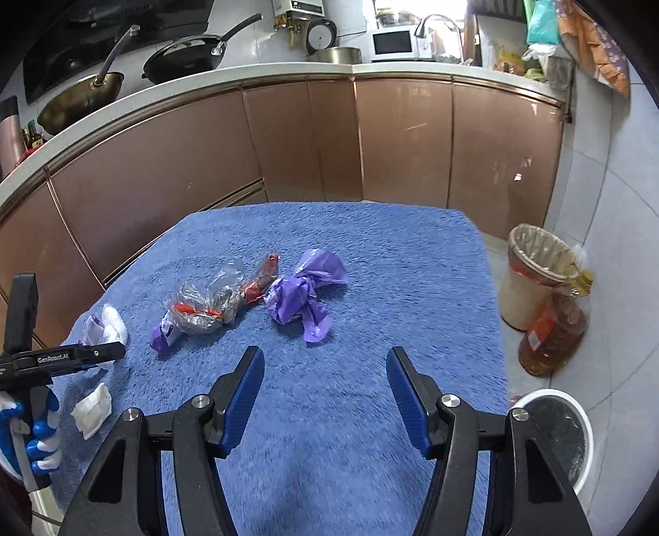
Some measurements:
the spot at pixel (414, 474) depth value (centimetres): 12.8
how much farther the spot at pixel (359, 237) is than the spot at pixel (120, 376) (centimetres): 12.5
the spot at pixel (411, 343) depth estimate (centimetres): 20.9
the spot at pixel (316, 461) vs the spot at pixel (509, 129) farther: spot at pixel (509, 129)
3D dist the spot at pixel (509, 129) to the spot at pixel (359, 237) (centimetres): 87.5
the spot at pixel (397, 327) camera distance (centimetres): 22.3
